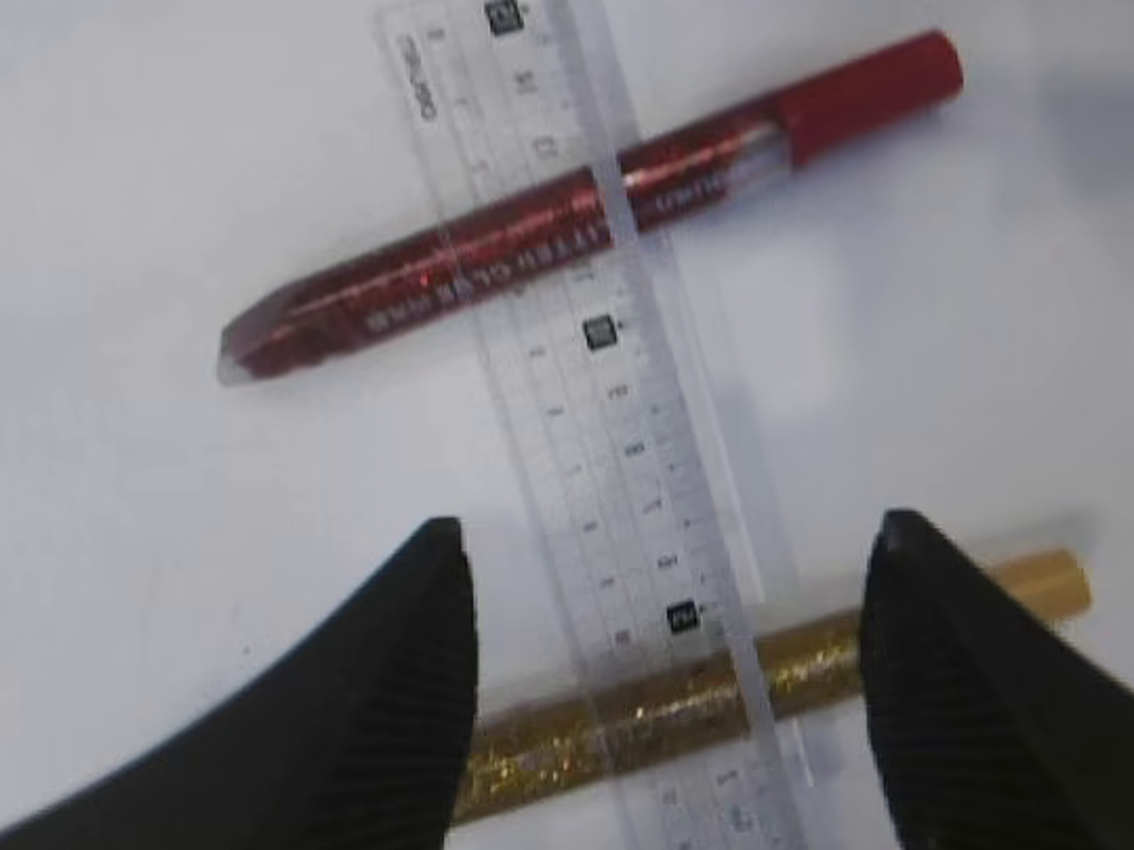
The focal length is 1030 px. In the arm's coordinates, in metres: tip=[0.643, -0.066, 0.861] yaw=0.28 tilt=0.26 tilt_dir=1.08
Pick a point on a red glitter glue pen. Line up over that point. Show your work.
Red glitter glue pen: at (592, 209)
Spot straight below the gripper: (594, 384)
Offset right in the image ≈ 0.000 m
Offset up in the image ≈ 0.032 m
Image right, in the arm's axes = (cos(yaw), sin(yaw)) = (cos(0.28), sin(0.28)) = (0.961, 0.276)
Image up, in the arm's axes = (-sin(yaw), cos(yaw)) = (-0.276, 0.961)
Move = offset right × image right + offset up × image up = 0.000 × (0.961, 0.276) + 0.032 × (-0.276, 0.961) = (-0.009, 0.031) m
Target = tip + move = (0.643, -0.066) + (-0.009, 0.031) = (0.634, -0.035) m
Distance to move = √((-0.009)² + 0.031²) = 0.032 m
Lined up to begin with (within 0.02 m)? 0.032 ≥ 0.02, so no
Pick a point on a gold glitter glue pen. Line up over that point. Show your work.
Gold glitter glue pen: at (716, 693)
Spot straight below the gripper: (594, 384)
Offset right in the image ≈ 0.020 m
Offset up in the image ≈ -0.055 m
Image right, in the arm's axes = (cos(yaw), sin(yaw)) = (cos(0.28), sin(0.28)) = (0.961, 0.276)
Image up, in the arm's axes = (-sin(yaw), cos(yaw)) = (-0.276, 0.961)
Move = offset right × image right + offset up × image up = 0.020 × (0.961, 0.276) + (-0.055) × (-0.276, 0.961) = (0.034, -0.047) m
Target = tip + move = (0.643, -0.066) + (0.034, -0.047) = (0.677, -0.113) m
Distance to move = √(0.034² + (-0.047)²) = 0.058 m
Lined up to begin with (within 0.02 m)? 0.058 ≥ 0.02, so no
